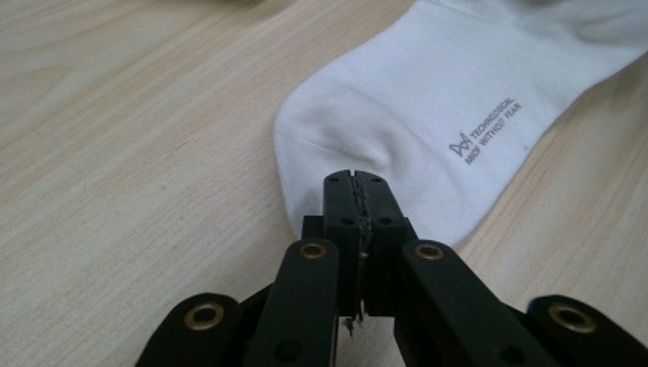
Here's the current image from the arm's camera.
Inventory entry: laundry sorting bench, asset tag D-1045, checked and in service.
Is the sock @ x=428, y=100 more in the foreground than the spot at pixel x=112, y=294? Write 1 for yes and 0 for no.
0
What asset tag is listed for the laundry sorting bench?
D-1045
nearer the camera? the spot at pixel x=514, y=31 or the spot at pixel x=107, y=150
spot at pixel x=107, y=150
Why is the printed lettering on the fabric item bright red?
It isn't red; it's grey.
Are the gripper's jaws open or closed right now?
Closed, or very nearly so.
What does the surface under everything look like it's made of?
Light wood or wood-look laminate.
